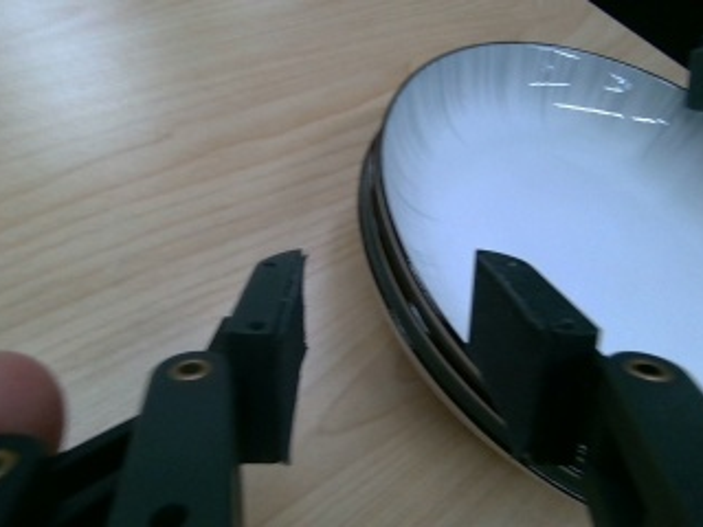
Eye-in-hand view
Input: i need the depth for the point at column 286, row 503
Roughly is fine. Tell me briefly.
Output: Close to 0.13 meters.
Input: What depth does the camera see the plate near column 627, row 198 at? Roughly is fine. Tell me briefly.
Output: Estimated at 0.20 meters.
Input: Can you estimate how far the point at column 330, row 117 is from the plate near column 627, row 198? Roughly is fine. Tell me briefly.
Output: About 0.13 meters, straight-line.
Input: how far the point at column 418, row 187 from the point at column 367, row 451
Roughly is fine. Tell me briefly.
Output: 0.09 meters
